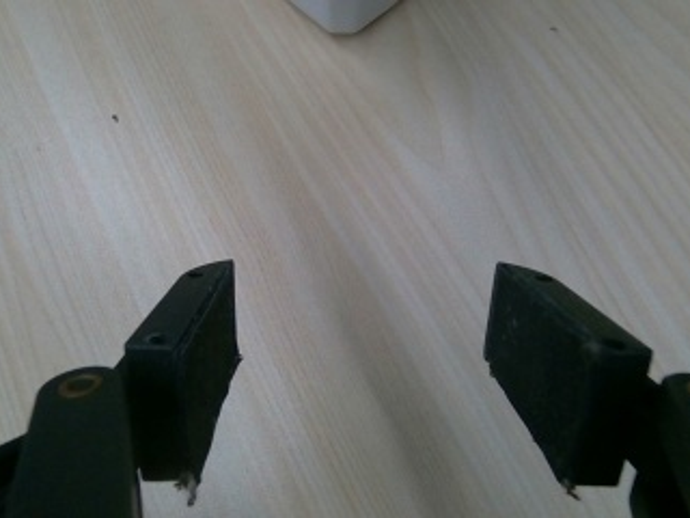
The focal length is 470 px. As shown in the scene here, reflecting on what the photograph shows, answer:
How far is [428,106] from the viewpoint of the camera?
195mm

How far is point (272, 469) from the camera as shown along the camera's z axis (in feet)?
0.57

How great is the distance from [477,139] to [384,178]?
0.135 ft

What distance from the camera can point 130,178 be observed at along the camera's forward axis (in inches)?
7.34

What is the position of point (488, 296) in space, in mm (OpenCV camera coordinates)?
(55, 15, 185)

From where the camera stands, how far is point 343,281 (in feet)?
0.60

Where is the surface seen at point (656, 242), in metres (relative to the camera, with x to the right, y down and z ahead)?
(0.121, -0.006, 0.189)

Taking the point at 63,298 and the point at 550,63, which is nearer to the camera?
the point at 63,298

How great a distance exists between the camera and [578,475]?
0.249ft

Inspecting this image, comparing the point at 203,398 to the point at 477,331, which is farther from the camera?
the point at 477,331

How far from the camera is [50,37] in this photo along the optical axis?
0.19 metres

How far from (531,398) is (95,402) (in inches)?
2.87

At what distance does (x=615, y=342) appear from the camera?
0.07 m

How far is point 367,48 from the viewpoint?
0.649ft

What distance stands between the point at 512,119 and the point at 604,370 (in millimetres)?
148

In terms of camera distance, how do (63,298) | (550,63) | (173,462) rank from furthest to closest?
(550,63), (63,298), (173,462)

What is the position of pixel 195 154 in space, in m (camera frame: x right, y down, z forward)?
(-0.062, -0.043, 0.189)

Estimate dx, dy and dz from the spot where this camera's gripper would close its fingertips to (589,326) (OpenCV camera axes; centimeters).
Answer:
(3.6, 0.4, -3.7)

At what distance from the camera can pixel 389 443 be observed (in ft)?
0.57

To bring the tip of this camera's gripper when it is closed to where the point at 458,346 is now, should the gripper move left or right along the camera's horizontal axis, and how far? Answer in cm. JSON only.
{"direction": "right", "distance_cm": 4.1}

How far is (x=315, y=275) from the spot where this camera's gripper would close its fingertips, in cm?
7.2

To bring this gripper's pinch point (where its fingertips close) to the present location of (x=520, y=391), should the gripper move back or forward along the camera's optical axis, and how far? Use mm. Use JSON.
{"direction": "back", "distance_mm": 21}

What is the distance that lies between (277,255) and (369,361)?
5.4 cm

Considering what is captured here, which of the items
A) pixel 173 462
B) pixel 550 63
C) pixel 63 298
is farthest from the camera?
pixel 550 63

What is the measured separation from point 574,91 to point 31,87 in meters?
0.23

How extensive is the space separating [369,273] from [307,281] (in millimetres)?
25

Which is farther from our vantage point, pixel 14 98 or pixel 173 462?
pixel 14 98
